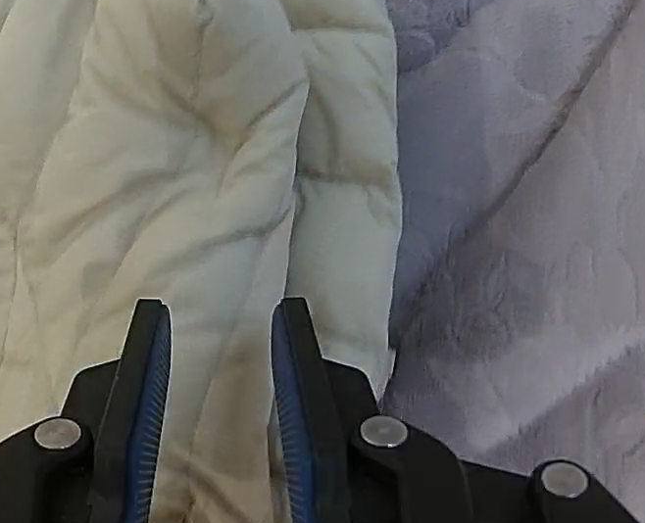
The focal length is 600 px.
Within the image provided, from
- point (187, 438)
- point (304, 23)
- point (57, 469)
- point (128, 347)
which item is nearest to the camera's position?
point (57, 469)

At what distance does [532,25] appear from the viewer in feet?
0.658

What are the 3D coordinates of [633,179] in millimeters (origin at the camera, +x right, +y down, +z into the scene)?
(104, -23, 180)

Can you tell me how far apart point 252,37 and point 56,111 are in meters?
0.059

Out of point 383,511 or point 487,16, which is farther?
point 487,16

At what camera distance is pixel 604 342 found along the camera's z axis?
7.15 inches

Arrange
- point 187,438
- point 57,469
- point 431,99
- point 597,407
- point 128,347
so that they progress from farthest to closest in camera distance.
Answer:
point 431,99
point 597,407
point 187,438
point 128,347
point 57,469

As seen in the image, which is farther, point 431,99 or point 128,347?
point 431,99

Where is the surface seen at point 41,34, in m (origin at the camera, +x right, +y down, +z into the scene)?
(-0.080, -0.064, 0.150)

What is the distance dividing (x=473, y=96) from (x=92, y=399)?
0.170 metres

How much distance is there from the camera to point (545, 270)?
19.1cm

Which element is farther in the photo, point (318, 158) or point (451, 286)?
point (451, 286)

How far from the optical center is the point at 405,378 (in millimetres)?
208

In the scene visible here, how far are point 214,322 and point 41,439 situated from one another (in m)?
0.067

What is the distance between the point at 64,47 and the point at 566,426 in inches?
7.71

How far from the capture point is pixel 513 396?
193 millimetres

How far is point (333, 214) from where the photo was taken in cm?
16.2

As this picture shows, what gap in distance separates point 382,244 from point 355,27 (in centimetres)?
6.1

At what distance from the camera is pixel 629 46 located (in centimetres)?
18.4

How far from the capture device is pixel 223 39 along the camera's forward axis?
141 millimetres

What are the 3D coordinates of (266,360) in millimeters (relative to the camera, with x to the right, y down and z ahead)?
(-13, 24, 142)

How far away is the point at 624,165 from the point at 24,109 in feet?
0.621

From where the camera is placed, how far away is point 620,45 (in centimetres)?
18.6
